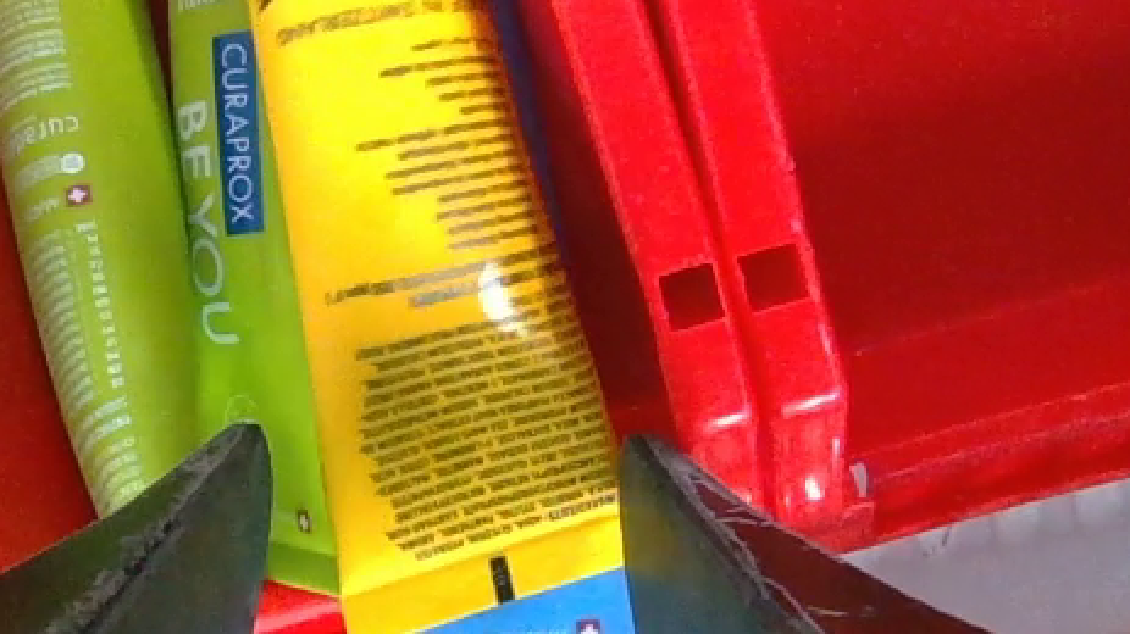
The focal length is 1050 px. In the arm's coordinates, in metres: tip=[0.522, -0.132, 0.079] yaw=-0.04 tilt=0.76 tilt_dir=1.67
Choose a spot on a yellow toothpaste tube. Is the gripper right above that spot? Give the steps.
Yellow toothpaste tube: at (469, 466)
Going straight down, the gripper lands at: (440, 457)
Gap right in the picture ≈ 0.005 m
Gap up in the picture ≈ 0.000 m
Picture right, in the arm's axes = (cos(yaw), sin(yaw)) = (cos(-0.04), sin(-0.04)) = (0.999, -0.040)
Picture up, in the arm's axes = (-sin(yaw), cos(yaw)) = (0.040, 0.999)
Move = gap right × picture right + gap up × picture up = 0.005 × (0.999, -0.040) + 0.000 × (0.040, 0.999) = (0.005, 0.000) m
New position = tip + move = (0.522, -0.132) + (0.005, 0.000) = (0.527, -0.132) m
Distance to move = √(0.005² + 0.000²) = 0.005 m
Lined up (within 0.02 m)? 0.005 < 0.02, so yes
